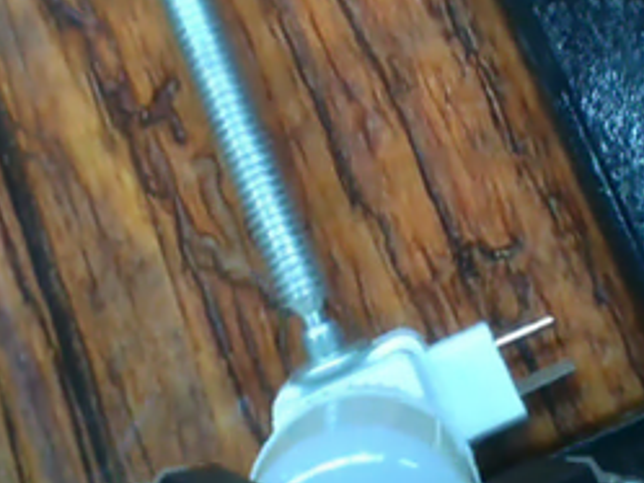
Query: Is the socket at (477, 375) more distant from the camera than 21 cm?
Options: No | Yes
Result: Yes
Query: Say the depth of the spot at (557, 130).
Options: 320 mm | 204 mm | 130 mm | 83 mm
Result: 320 mm
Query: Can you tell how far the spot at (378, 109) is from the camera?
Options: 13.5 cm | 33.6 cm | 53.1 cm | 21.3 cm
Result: 33.6 cm
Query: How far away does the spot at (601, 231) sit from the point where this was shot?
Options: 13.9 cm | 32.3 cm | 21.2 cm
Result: 32.3 cm
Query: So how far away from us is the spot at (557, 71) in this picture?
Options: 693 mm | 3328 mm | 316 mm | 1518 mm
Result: 316 mm
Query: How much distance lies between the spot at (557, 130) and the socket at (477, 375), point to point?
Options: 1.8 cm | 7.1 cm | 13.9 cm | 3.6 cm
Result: 7.1 cm
